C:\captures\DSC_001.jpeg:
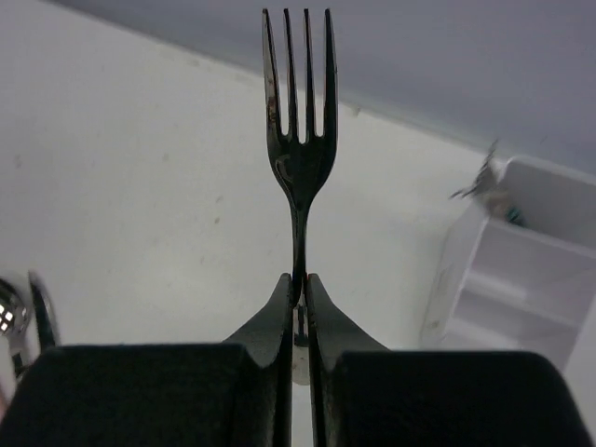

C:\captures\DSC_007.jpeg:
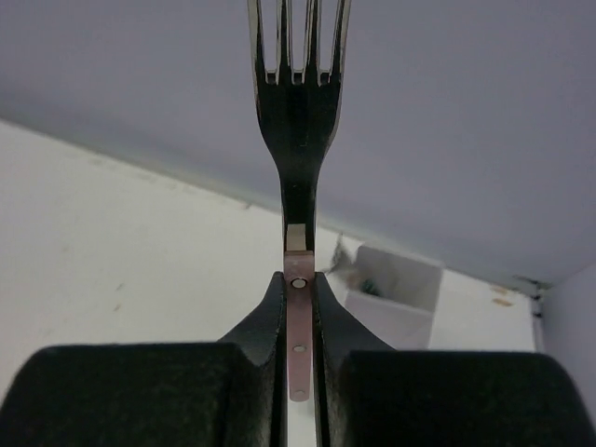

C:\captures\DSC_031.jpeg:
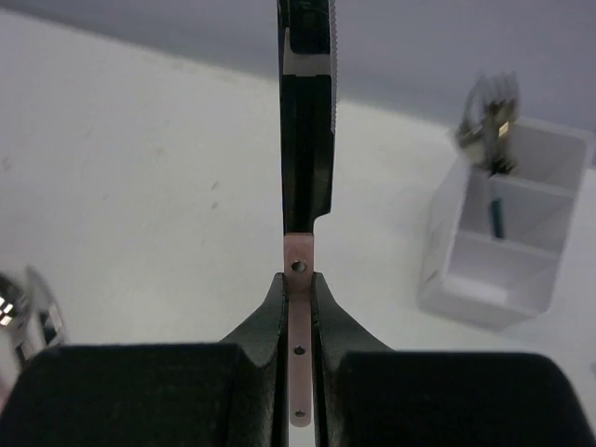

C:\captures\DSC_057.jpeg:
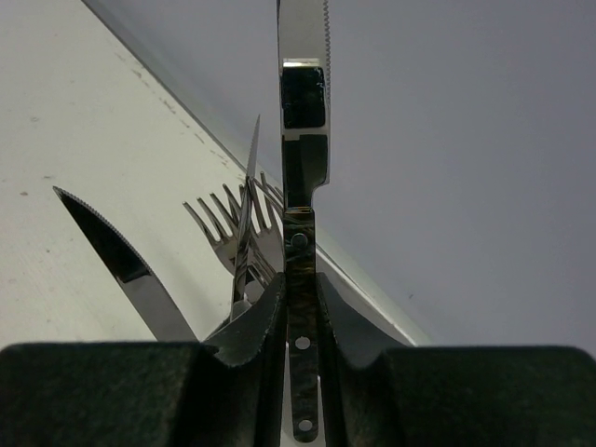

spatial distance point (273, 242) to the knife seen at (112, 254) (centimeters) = 8.2
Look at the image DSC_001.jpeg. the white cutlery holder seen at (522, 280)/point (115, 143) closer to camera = white cutlery holder seen at (522, 280)
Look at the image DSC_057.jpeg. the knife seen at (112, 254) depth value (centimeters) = 16.8
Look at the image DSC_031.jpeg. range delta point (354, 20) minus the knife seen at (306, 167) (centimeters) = 32.9
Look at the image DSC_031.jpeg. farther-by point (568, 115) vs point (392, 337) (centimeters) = 9.6
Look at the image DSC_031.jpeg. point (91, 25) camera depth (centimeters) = 55.2
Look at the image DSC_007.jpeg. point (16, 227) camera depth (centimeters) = 45.9
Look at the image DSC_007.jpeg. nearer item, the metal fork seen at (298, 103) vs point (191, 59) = metal fork seen at (298, 103)
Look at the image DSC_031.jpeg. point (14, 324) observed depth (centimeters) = 35.6
